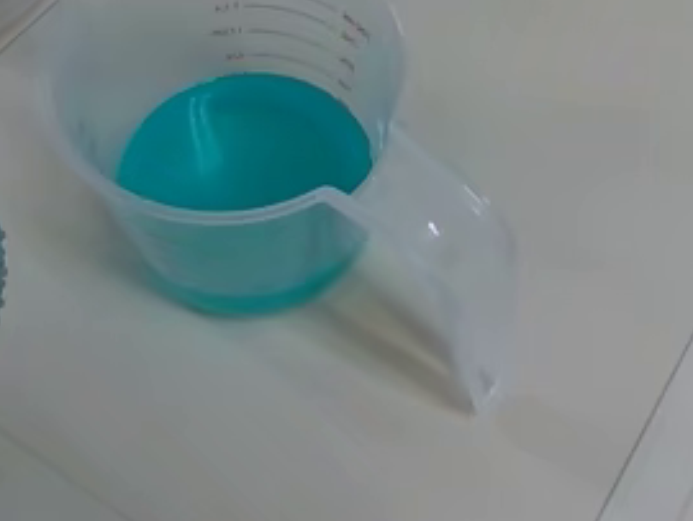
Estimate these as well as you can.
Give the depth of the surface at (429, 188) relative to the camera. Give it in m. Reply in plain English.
As far as I can tell, the surface at (429, 188) is 0.252 m from the camera.
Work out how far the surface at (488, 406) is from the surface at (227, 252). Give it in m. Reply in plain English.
Taking depth into account, the surface at (488, 406) and the surface at (227, 252) are 0.097 m apart.
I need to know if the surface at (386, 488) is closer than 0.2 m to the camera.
No
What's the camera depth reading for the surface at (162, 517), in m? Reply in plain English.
The surface at (162, 517) is at a depth of 0.300 m.
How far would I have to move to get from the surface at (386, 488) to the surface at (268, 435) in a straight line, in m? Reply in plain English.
The distance of the surface at (386, 488) from the surface at (268, 435) is about 0.039 m.
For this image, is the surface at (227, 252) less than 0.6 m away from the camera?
Yes
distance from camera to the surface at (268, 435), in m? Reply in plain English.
The surface at (268, 435) sits 0.309 m from the camera.
